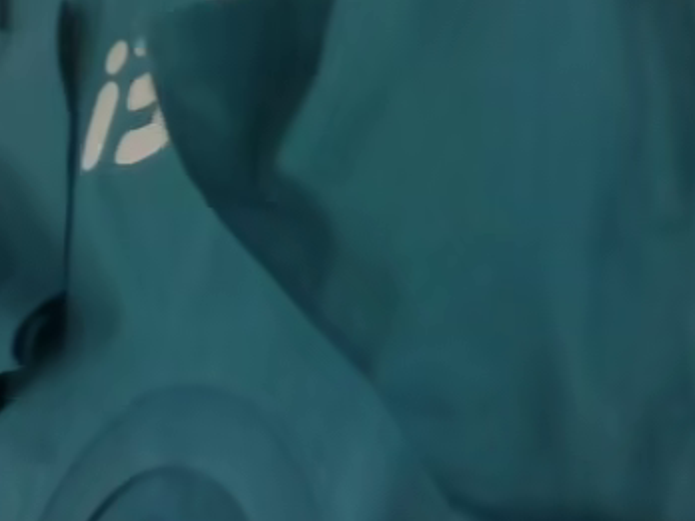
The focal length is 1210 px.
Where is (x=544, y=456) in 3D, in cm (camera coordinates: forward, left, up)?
(25.8, -4.0, -4.0)

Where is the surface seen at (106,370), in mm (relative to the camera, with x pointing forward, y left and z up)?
(401, 80, -37)

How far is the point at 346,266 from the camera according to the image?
1.032ft

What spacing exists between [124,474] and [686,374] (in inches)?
7.72

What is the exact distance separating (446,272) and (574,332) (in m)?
0.040

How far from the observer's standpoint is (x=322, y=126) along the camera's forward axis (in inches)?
13.27

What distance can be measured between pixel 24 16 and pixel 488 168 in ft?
1.015

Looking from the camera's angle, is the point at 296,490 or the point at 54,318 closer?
the point at 296,490

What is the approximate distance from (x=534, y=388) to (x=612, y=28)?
80 millimetres

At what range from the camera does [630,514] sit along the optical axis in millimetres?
243

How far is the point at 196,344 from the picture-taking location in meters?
0.364

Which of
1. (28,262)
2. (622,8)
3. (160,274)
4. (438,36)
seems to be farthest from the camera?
(28,262)

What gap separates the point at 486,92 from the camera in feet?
0.959

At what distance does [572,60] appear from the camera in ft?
0.896

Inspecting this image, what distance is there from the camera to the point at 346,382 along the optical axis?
0.306 m

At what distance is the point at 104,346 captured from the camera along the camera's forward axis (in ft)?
1.332

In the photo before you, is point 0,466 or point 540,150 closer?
point 540,150

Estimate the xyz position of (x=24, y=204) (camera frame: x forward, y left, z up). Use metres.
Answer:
(0.472, 0.127, 0.022)

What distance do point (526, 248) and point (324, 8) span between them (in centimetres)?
10.0

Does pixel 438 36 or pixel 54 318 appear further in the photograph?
pixel 54 318

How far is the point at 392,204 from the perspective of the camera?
1.012 feet

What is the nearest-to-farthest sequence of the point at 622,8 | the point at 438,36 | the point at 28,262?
the point at 622,8 → the point at 438,36 → the point at 28,262

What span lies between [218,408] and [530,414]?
0.114 metres
